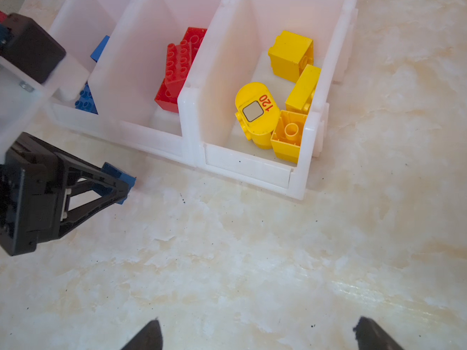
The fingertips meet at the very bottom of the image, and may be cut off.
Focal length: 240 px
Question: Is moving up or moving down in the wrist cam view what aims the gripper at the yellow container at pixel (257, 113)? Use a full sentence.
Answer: In the wrist camera image, pointing straight at the yellow container at pixel (257, 113) requires the gripper to move up.

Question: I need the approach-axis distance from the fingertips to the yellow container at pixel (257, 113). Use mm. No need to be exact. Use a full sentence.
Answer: For the fingertips to be even with the yellow container at pixel (257, 113), the arm must advance 198 mm.

